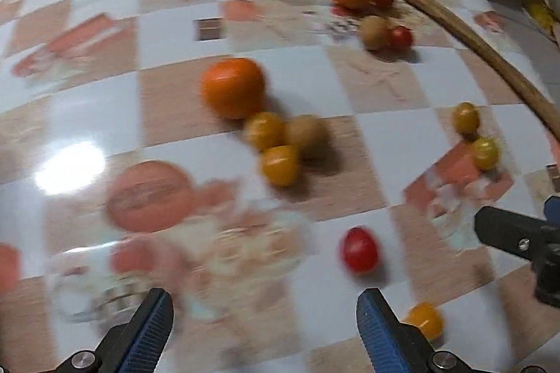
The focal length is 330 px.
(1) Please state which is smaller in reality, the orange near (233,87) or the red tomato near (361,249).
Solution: red tomato
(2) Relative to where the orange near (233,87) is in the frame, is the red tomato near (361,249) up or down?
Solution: down
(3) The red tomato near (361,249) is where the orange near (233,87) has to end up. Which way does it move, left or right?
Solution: right
